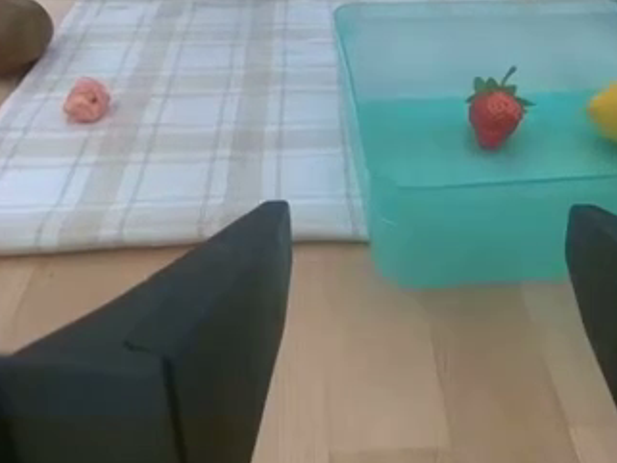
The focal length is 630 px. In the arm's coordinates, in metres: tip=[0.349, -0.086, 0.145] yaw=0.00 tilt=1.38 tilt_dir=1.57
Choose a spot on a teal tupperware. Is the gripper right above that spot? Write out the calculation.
Teal tupperware: at (468, 204)
Going straight down, the gripper lands: below the image
Offset right in the image ≈ 0.036 m
Offset up in the image ≈ 0.124 m
Image right, in the arm's axes = (cos(yaw), sin(yaw)) = (cos(0.00), sin(0.00)) = (1.000, 0.000)
Image up, in the arm's axes = (-sin(yaw), cos(yaw)) = (0.000, 1.000)
Move = offset right × image right + offset up × image up = 0.036 × (1.000, 0.000) + 0.124 × (0.000, 1.000) = (0.036, 0.124) m
Goal = tip + move = (0.349, -0.086) + (0.036, 0.124) = (0.385, 0.038) m
Distance to move = √(0.036² + 0.124²) = 0.129 m
Lined up (within 0.02 m)? 0.129 ≥ 0.02, so no
